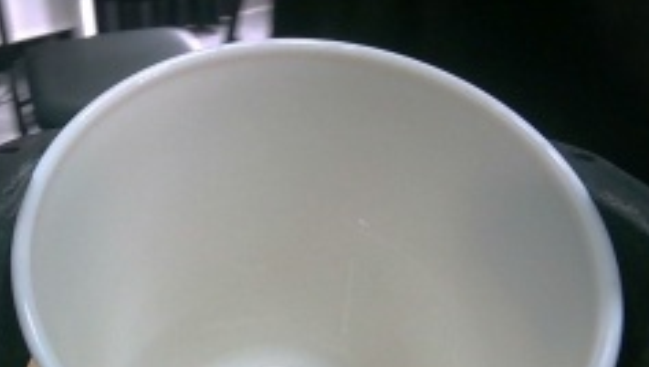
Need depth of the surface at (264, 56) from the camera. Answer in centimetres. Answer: 8.9 cm
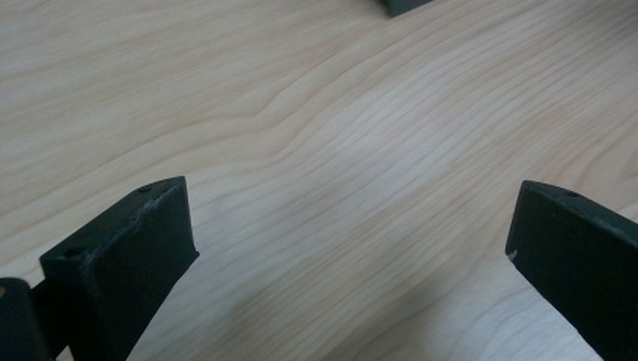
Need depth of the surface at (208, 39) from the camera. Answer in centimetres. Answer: 18.3 cm
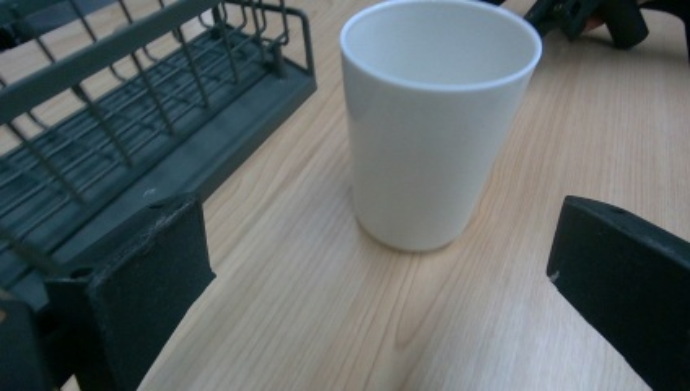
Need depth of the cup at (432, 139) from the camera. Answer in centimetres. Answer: 12.5 cm
